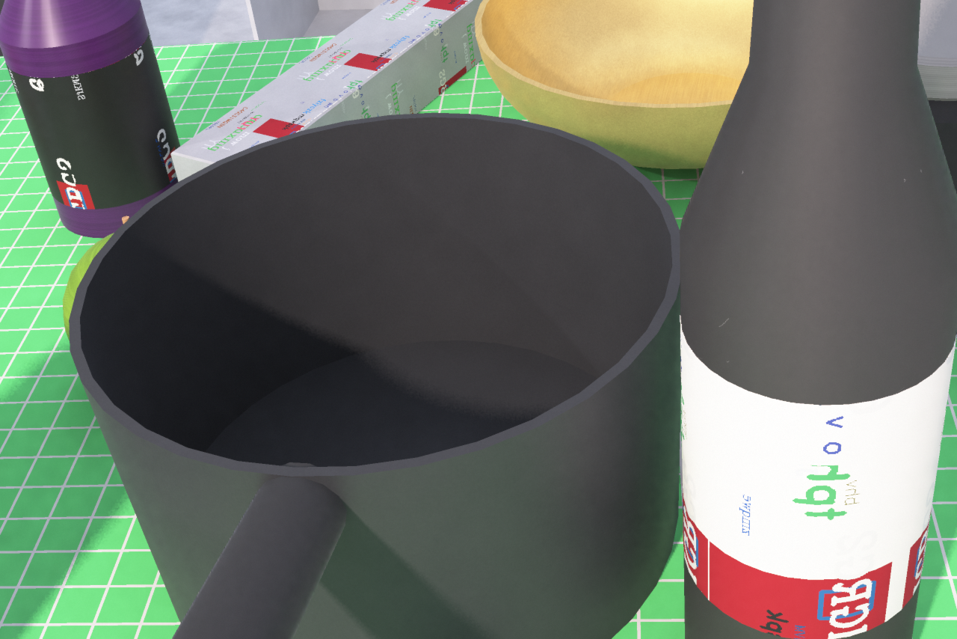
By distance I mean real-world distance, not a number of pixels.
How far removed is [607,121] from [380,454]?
16.5cm

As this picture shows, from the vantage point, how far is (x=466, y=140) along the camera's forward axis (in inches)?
17.06

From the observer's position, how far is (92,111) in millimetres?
538

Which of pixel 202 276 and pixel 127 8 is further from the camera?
pixel 127 8

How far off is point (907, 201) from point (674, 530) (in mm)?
170

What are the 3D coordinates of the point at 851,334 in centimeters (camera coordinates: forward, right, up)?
(26.2, 7.4, -0.3)

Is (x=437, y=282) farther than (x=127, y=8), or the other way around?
(x=127, y=8)

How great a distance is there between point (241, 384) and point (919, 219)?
267 millimetres

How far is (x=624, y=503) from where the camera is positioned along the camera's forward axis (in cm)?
34.8

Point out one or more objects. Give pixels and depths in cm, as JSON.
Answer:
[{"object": "pot", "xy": [393, 356], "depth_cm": 48.1}]

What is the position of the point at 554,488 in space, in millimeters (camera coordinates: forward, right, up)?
(322, 19, -41)

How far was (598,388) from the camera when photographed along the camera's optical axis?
12.42 inches

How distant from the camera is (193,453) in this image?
31.2cm

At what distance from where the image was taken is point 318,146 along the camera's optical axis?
43.5 centimetres

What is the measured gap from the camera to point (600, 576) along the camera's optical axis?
354mm

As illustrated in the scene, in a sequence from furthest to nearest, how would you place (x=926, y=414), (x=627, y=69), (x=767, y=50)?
(x=627, y=69) > (x=926, y=414) > (x=767, y=50)

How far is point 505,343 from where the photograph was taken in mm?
479

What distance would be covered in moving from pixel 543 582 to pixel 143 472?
105mm
